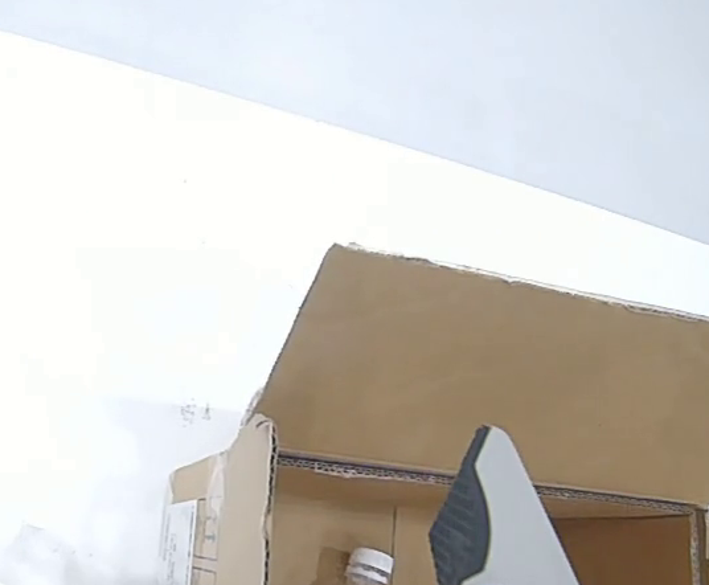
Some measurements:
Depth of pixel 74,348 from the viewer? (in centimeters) Its depth is about 43.6 cm.
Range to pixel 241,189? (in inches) 21.6 in or so.
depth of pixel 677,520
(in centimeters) Roughly 44.3 cm from the viewpoint.
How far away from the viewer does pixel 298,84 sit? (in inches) 56.6 in.
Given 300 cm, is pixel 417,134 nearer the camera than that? Yes.
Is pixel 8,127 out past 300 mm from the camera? Yes.
